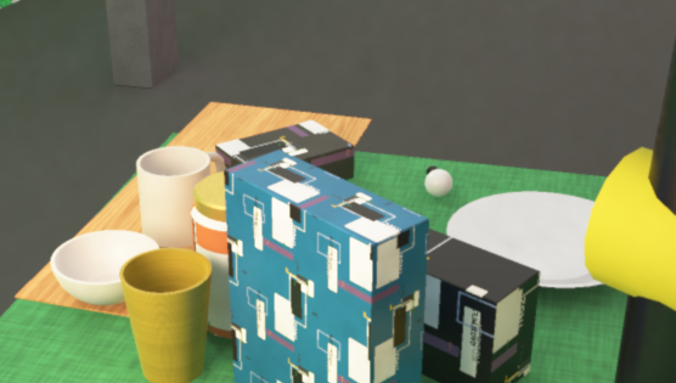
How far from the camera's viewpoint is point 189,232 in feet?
3.547

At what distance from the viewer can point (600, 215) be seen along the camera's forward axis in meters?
0.692

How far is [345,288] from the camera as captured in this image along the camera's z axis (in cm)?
73.3

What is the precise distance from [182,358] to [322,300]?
170 mm

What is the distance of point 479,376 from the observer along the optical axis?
855mm

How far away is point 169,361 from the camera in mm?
866

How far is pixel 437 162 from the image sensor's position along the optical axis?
1.274 m

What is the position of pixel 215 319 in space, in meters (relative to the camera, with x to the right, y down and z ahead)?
(-0.106, 0.111, 0.927)

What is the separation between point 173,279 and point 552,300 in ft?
1.163

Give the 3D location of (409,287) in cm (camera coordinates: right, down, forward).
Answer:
(4.9, 6.6, 74.2)

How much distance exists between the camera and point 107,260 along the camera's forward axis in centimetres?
103.3

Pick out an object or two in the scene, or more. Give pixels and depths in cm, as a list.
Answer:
- box (327,305): 75.5 cm
- bulb (438,181): 117.5 cm
- bowl (97,264): 103.0 cm
- mug (172,192): 105.7 cm

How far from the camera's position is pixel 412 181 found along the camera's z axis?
122.7 centimetres

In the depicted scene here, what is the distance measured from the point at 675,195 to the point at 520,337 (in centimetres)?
24.5
